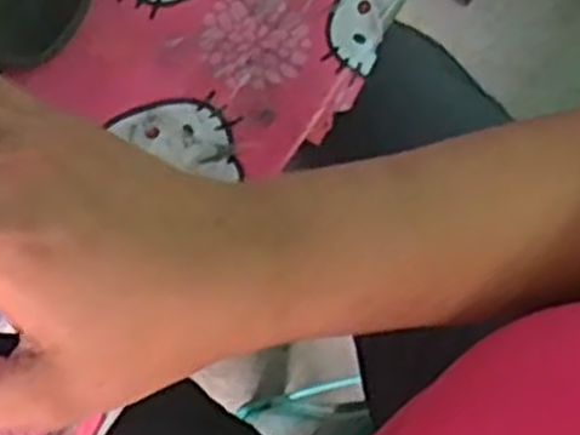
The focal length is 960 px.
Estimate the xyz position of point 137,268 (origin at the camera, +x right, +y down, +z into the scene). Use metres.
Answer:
(-0.043, 0.014, 0.275)

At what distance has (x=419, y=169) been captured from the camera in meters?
0.33

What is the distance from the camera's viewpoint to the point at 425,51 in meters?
0.63

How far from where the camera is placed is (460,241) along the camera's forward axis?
325mm

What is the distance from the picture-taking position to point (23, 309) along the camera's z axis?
0.26 m

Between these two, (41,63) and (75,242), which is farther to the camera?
(41,63)

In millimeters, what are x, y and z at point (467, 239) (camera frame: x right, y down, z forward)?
(60, 7, 326)

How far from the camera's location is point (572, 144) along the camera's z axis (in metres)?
0.33

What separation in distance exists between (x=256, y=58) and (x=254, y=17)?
0.03 metres

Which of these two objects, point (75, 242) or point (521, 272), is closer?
point (75, 242)

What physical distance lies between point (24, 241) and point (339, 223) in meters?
0.10

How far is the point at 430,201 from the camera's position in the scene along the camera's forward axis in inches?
12.76

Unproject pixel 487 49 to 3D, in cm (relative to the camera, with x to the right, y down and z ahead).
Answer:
(28.4, -24.3, 137.4)

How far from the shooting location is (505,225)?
330 mm

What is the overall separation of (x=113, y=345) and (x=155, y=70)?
1.056ft

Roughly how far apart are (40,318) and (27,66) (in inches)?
13.06

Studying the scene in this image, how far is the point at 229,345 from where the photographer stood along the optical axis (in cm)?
29.6

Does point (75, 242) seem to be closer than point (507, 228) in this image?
Yes

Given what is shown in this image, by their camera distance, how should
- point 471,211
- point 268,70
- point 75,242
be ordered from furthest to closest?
point 268,70 > point 471,211 > point 75,242

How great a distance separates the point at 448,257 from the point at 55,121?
0.445 ft

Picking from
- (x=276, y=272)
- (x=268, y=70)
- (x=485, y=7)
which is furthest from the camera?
(x=485, y=7)

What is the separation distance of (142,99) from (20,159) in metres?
0.30

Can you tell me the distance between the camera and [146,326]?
28.2 cm
